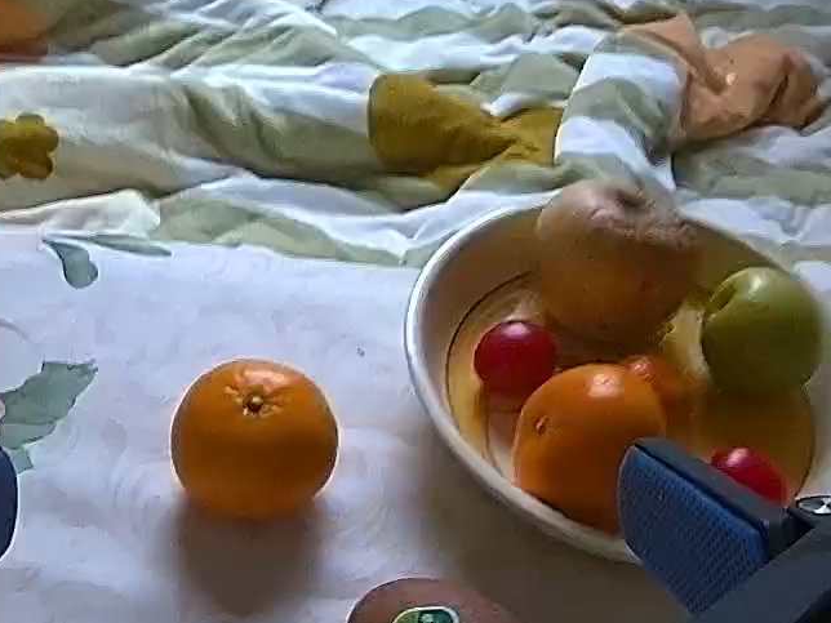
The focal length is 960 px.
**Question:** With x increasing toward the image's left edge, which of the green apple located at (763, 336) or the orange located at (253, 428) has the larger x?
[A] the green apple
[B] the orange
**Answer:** [B]

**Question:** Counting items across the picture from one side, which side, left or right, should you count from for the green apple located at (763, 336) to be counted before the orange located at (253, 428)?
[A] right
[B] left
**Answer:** [A]

